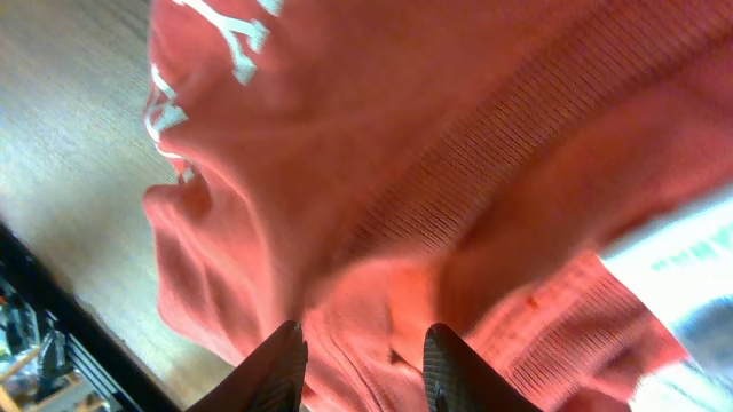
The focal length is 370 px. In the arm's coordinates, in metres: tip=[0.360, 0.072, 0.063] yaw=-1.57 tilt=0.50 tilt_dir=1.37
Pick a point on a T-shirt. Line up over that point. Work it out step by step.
T-shirt: at (420, 147)
Spot straight below the gripper: (402, 291)
Offset right in the picture ≈ 0.002 m
Offset up in the picture ≈ 0.046 m
Picture right, in the arm's axes = (cos(yaw), sin(yaw)) = (cos(-1.57), sin(-1.57)) = (0.001, -1.000)
Picture up, in the arm's axes = (-sin(yaw), cos(yaw)) = (1.000, 0.001)
Move = offset right * picture right + offset up * picture up = 0.002 * (0.001, -1.000) + 0.046 * (1.000, 0.001) = (0.046, -0.002) m
Target = tip + move = (0.360, 0.072) + (0.046, -0.002) = (0.406, 0.070) m
Length of the move = sqrt(0.046^2 + (-0.002)^2) = 0.046 m
Lined up before the move (within 0.02 m)? 0.046 >= 0.02, so no
